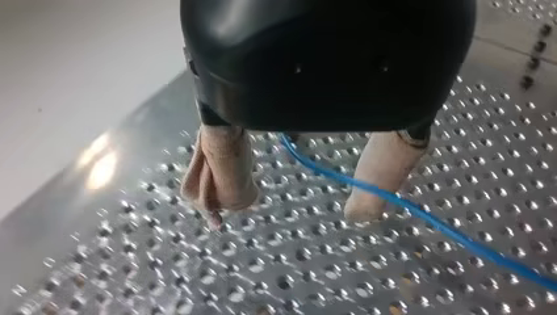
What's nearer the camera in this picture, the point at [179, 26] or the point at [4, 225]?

point at [4, 225]

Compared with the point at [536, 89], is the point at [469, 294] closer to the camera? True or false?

true

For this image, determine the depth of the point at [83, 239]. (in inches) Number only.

9.6

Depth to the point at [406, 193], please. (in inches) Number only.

10.5

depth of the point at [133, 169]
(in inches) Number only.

10.9

